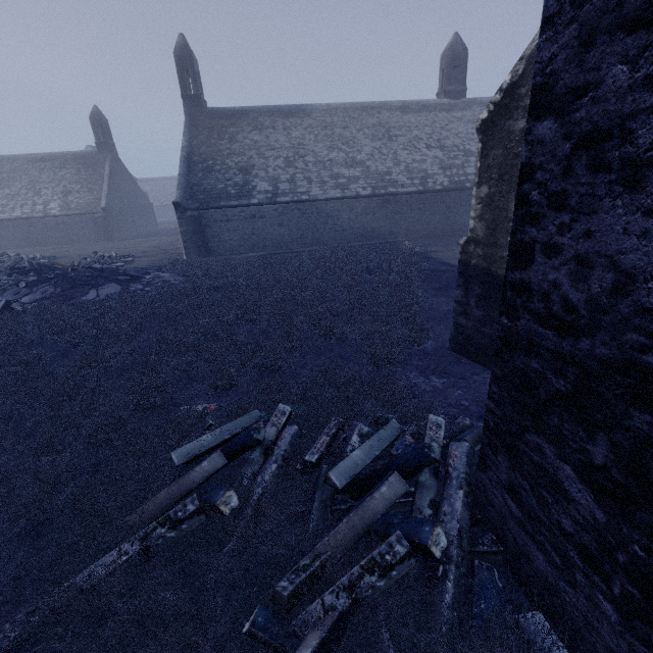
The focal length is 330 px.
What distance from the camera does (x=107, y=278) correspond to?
1346 cm

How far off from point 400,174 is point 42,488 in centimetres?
2231

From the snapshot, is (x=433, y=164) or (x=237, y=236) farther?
(x=433, y=164)

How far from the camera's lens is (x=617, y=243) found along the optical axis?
1616 millimetres

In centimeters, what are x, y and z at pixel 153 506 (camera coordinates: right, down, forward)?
(-175, 182, 331)

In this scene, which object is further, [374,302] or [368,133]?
[368,133]

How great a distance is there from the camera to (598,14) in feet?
5.18

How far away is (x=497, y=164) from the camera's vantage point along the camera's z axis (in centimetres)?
498

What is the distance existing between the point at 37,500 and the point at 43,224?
130 ft

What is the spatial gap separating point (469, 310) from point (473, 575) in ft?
14.3

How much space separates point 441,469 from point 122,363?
6436 millimetres

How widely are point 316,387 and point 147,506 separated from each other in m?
2.57

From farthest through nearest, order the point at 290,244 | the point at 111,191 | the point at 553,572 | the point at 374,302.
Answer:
the point at 111,191, the point at 290,244, the point at 374,302, the point at 553,572

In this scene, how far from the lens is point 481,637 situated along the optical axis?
2.15 metres

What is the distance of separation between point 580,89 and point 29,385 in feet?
26.4

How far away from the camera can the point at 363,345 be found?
730 cm

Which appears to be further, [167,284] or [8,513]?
[167,284]

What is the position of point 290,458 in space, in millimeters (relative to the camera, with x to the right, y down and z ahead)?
(-422, 1538, 3801)

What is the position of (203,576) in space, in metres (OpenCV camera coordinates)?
(-1.01, 2.07, 2.70)

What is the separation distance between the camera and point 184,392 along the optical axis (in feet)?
18.4

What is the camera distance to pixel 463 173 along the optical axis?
2136 cm

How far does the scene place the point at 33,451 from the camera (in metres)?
4.46

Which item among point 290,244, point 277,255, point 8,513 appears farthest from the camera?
point 290,244
